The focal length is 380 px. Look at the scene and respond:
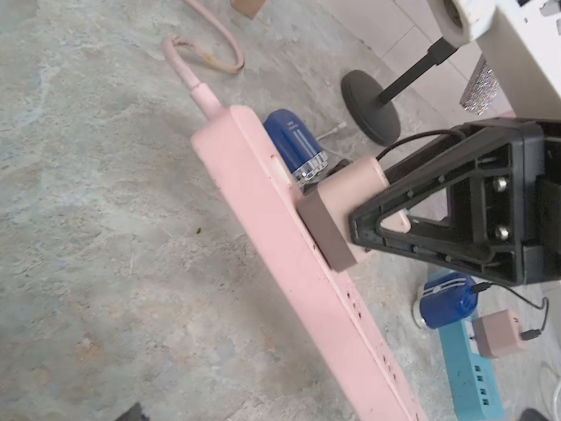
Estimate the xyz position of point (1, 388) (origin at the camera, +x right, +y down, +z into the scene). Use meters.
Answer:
(-0.117, 0.071, 0.181)

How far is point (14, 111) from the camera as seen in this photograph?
0.756ft

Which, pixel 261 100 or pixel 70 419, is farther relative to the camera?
pixel 261 100

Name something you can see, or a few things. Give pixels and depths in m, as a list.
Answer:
- blue shaver (295, 146): 0.346 m

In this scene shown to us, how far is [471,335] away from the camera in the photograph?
1.332ft

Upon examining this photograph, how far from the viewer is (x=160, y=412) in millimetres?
211

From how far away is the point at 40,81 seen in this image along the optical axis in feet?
0.809

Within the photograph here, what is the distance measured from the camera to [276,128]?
343 millimetres

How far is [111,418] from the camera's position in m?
0.198

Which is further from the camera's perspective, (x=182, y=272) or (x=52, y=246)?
(x=182, y=272)

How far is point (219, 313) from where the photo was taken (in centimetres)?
25.4

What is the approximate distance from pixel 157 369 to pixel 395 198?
0.154m

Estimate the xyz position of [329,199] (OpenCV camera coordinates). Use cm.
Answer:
(2.6, -0.5, 19.1)

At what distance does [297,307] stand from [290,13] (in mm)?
407

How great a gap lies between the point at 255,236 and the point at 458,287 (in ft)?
0.888

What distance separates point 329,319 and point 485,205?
9.7 centimetres

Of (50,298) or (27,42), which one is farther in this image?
(27,42)

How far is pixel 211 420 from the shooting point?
223mm
